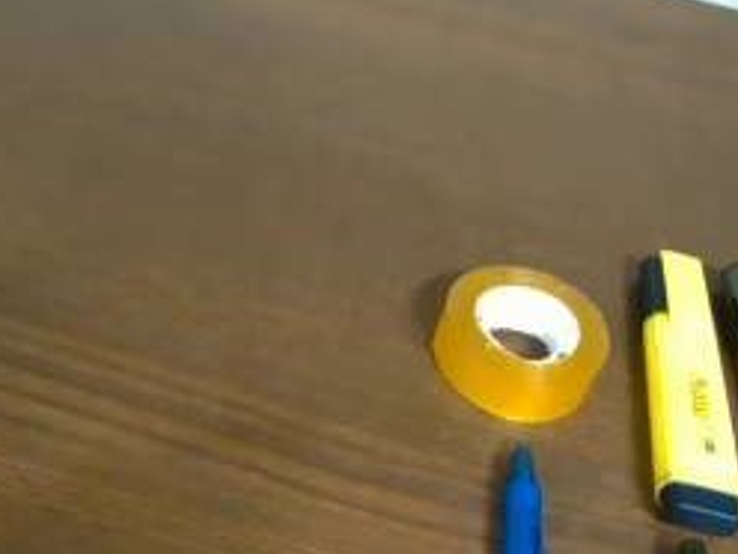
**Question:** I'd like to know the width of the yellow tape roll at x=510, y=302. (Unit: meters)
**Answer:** approx. 0.052 m

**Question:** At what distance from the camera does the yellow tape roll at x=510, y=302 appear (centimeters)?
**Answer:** approx. 33.1 cm

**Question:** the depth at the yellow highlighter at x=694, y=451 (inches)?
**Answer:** approx. 11.6 in

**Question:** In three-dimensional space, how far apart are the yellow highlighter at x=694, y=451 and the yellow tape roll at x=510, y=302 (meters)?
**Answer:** approx. 0.075 m

